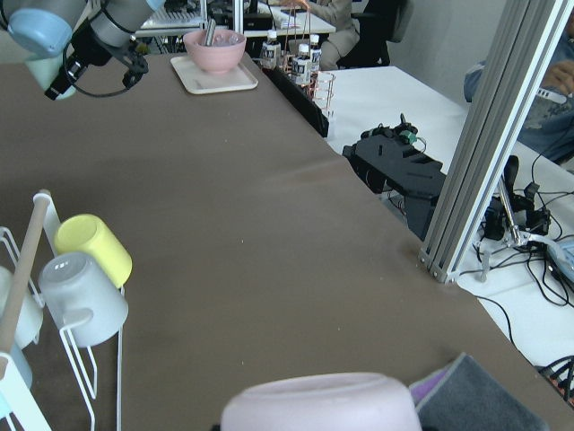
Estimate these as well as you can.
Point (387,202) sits 0.925 metres from the camera.
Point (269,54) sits 1.389 metres from the camera.
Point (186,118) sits 1.081 metres from the camera.
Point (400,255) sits 0.708 metres from the camera.
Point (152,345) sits 0.545 metres from the camera.
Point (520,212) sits 0.918 metres from the camera.
